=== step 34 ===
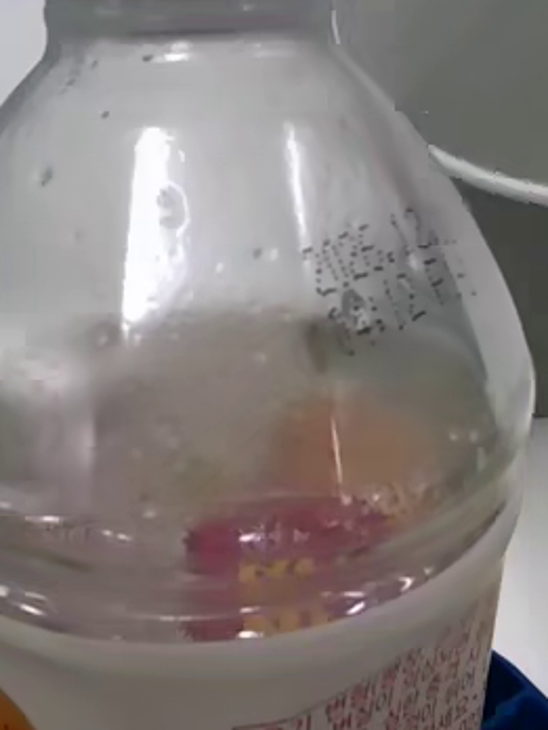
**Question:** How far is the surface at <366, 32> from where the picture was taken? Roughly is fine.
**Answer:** 0.38 m.

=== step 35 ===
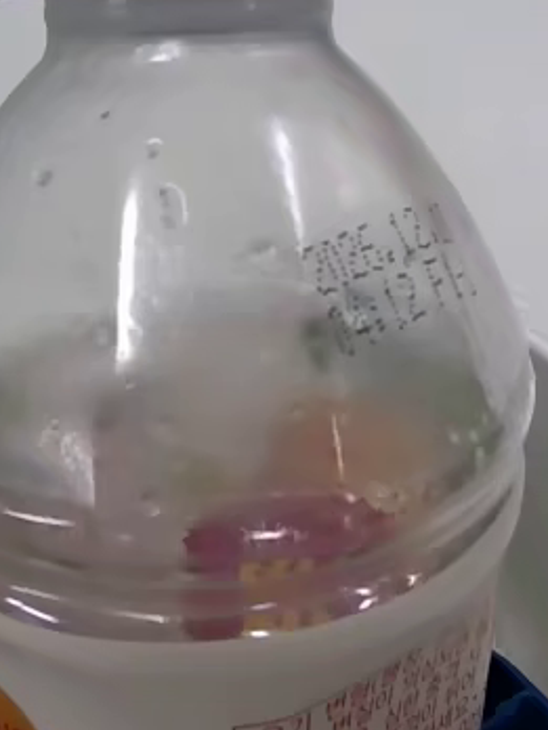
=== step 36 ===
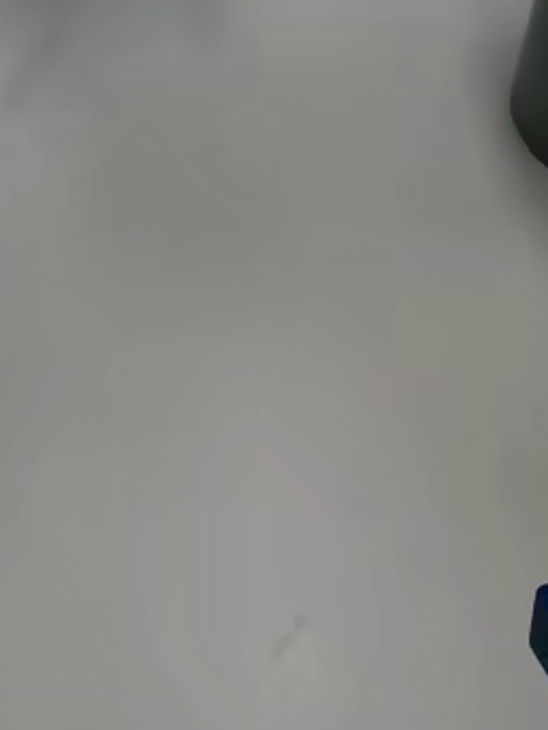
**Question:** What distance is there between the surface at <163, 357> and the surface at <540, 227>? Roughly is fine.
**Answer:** 0.25 m.

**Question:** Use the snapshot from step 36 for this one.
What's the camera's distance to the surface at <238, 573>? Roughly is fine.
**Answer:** 0.40 m.

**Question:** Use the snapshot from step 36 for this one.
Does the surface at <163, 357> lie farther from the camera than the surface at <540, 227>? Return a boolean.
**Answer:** False

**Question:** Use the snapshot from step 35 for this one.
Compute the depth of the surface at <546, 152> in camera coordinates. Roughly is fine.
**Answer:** 0.58 m.

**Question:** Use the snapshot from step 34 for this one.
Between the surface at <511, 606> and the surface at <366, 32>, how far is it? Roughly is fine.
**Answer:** 0.29 m.

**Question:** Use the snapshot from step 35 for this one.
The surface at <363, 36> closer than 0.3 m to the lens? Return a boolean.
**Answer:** False

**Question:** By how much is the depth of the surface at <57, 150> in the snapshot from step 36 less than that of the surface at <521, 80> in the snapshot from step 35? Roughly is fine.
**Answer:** 0.09 m.

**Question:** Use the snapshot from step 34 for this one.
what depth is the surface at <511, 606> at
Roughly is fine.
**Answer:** 0.43 m.

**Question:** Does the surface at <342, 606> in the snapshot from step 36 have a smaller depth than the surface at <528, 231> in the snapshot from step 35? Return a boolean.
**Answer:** True

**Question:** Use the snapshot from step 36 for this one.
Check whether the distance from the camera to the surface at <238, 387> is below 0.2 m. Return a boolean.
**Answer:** False

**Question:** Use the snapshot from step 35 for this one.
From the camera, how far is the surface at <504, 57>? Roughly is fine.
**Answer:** 0.62 m.

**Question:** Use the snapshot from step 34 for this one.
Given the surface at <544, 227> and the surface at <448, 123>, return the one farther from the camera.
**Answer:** The surface at <448, 123>.

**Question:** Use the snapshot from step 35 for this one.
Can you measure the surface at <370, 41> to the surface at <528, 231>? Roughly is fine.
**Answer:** 0.20 m.

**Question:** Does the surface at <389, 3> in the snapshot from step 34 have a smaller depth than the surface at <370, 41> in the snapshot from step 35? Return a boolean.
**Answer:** True

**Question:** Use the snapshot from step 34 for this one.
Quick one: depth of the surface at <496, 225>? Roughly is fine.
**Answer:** 0.30 m.

